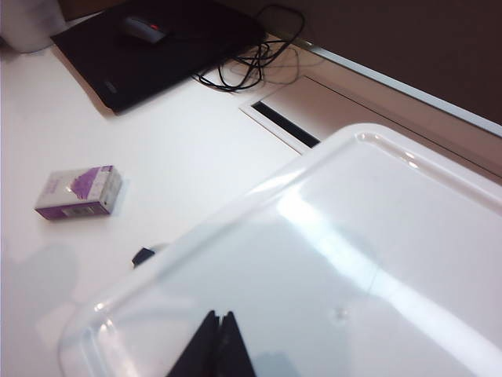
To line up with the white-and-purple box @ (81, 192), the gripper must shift left.
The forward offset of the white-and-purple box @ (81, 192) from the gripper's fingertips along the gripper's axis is 25.2 centimeters.
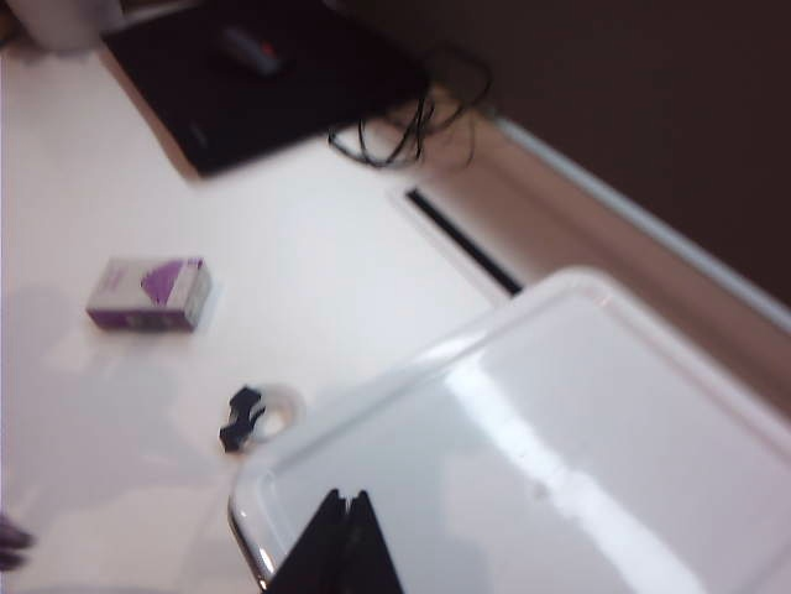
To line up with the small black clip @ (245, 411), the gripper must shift left.
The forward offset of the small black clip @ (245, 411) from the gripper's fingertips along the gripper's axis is 20.4 centimeters.
